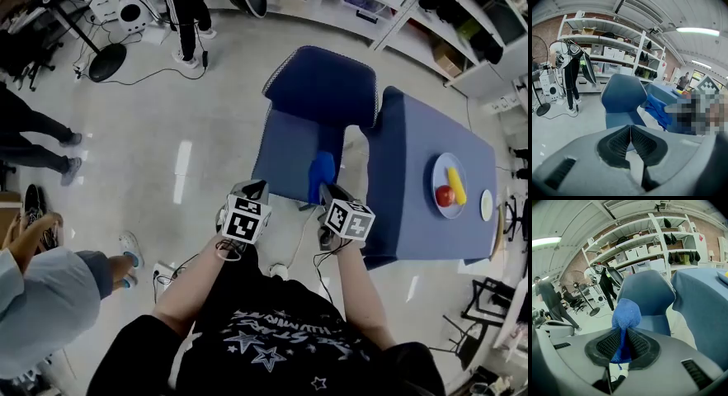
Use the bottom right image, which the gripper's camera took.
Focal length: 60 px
For the surface at 588,312 and the chair at 648,299, which is farther from the camera?
[A] the surface at 588,312 [B] the chair at 648,299
Answer:
A
Distance of the surface at 635,294 relative to the surface at 589,273?
[A] 0.63 metres [B] 0.92 metres [C] 0.43 metres [D] 0.30 metres
Answer:
B
Could you check which is nearer to the camera, the cloth at 625,317 or the surface at 597,293?
[A] the surface at 597,293 [B] the cloth at 625,317
Answer:
B
Can you tell how far the surface at 635,294 is from the camera?
[A] 0.47 metres [B] 0.08 metres [C] 0.14 metres [D] 0.26 metres
Answer:
A
Which is farther out, the surface at 609,324 or the surface at 662,301?
[A] the surface at 662,301 [B] the surface at 609,324
Answer:
B
